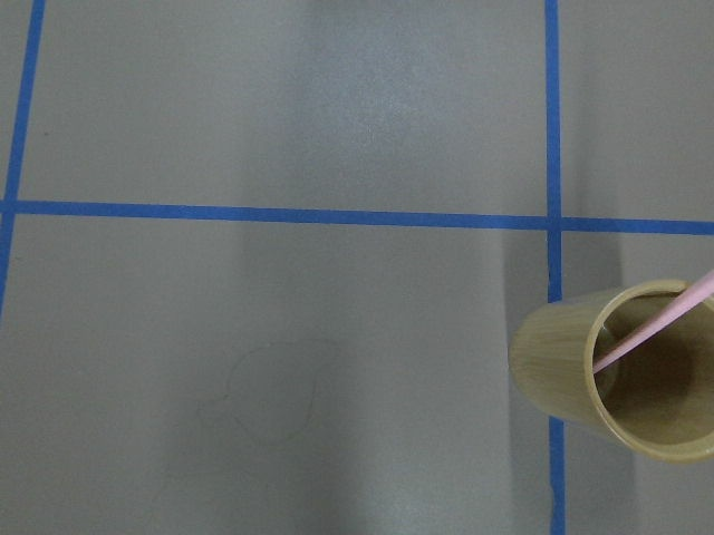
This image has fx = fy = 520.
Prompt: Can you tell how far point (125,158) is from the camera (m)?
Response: Looks like 0.383 metres.

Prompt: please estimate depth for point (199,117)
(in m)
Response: The depth is 0.386 metres.

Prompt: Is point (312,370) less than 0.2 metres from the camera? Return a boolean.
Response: False

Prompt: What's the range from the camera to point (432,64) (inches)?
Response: Depth: 15.3 inches.

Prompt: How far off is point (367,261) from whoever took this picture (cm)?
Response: I'd say 37.1 centimetres.

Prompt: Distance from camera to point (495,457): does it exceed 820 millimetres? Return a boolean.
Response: False

